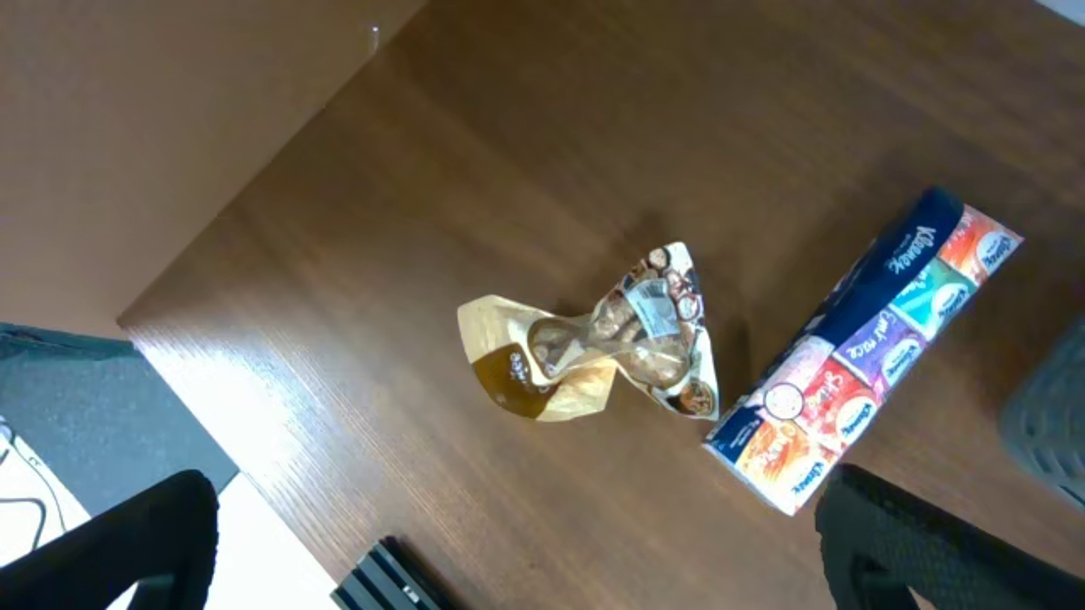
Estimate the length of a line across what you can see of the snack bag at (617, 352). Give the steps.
Actual size ≈ 17.9 cm
Edge pixels: (486, 389), (703, 328)
Size in pixels = sqrt((703 - 486)^2 + (389 - 328)^2) = 225 px
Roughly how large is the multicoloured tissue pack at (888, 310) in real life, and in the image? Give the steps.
Actual size ≈ 26.5 cm
Edge pixels: (745, 482), (972, 210)
Size in pixels = sqrt((972 - 745)^2 + (482 - 210)^2) = 354 px
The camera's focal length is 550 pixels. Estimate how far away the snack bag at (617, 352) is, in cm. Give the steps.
Depth = focal length * actual size / size in pixels = 550 * 17.9 / 225 = 43.8 cm
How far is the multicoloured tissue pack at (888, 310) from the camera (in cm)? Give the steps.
Depth = focal length * actual size / size in pixels = 550 * 26.5 / 354 = 41.2 cm
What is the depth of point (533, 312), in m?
0.455
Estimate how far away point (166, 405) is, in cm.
138.2
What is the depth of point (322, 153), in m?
0.568
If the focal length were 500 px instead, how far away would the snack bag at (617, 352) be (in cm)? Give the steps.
Depth = focal length * actual size / size in pixels = 500 * 17.9 / 225 = 39.8 cm
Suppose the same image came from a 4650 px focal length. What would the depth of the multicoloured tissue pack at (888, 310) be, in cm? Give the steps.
Depth = focal length * actual size / size in pixels = 4650 * 26.5 / 354 = 348.1 cm
